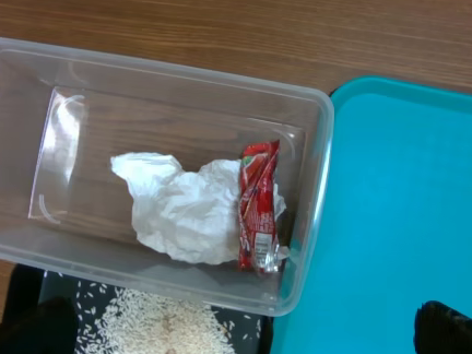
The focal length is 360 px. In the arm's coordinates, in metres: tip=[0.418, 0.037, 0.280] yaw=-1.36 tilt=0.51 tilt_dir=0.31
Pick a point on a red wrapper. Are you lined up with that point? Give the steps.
Red wrapper: pixel (260, 155)
Going straight down, the gripper lands at: (260, 236)
Offset right in the image: about 0.000 m
Offset up in the image: about 0.080 m
Image right, in the arm's axes = (cos(yaw), sin(yaw)) = (cos(-1.36), sin(-1.36)) = (0.209, -0.978)
Image up, in the arm's axes = (-sin(yaw), cos(yaw)) = (0.978, 0.209)
Move = offset right * image right + offset up * image up = 0.000 * (0.209, -0.978) + 0.080 * (0.978, 0.209) = (0.078, 0.017) m
Goal = tip + move = (0.418, 0.037) + (0.078, 0.017) = (0.496, 0.054) m
Length of the move = sqrt(0.078^2 + 0.017^2) = 0.080 m
Lined up (within 0.02 m)? 0.080 >= 0.02, so no
